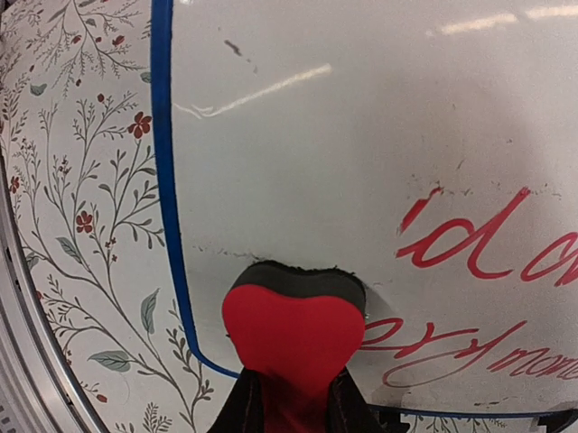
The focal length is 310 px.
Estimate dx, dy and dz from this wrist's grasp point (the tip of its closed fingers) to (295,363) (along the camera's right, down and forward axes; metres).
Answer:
(0.000, -0.012, -0.016)

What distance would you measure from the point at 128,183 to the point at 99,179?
0.025m

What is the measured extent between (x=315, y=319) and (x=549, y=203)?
2.73 inches

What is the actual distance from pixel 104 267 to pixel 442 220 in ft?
0.620

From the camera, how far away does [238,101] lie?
65mm

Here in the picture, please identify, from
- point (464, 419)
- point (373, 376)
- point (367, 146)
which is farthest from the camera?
point (464, 419)

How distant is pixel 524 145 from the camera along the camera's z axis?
0.180 ft

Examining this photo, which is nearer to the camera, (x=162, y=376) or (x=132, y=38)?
(x=162, y=376)

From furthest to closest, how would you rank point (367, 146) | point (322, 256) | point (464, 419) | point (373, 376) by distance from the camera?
point (464, 419) → point (373, 376) → point (322, 256) → point (367, 146)

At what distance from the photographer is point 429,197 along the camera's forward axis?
6.9 centimetres

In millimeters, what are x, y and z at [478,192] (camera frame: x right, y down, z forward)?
(45, -5, 65)

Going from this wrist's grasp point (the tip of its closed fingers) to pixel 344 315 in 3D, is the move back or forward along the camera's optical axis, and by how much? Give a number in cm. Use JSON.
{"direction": "back", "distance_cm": 2.2}

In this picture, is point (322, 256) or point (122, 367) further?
point (122, 367)

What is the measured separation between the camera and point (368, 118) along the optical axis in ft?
0.202

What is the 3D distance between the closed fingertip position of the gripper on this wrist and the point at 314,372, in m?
0.020

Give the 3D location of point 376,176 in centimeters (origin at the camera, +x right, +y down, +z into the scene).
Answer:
(2.0, -0.9, 6.9)

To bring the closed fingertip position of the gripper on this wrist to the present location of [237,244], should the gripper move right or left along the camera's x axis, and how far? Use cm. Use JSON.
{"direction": "left", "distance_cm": 1.7}

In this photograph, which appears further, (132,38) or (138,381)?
(132,38)

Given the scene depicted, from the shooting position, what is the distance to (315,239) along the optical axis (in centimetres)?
8.3

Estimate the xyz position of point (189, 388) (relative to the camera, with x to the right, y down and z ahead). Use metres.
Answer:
(-0.061, 0.104, 0.158)

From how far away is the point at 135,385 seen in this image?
6.18 inches

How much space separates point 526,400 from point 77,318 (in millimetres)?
289

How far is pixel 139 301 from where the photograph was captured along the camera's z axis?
0.168 m

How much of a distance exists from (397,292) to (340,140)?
0.051 metres

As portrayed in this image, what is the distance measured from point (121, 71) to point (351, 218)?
0.223m

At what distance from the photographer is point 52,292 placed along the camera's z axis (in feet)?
0.546

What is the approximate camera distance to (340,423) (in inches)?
2.37
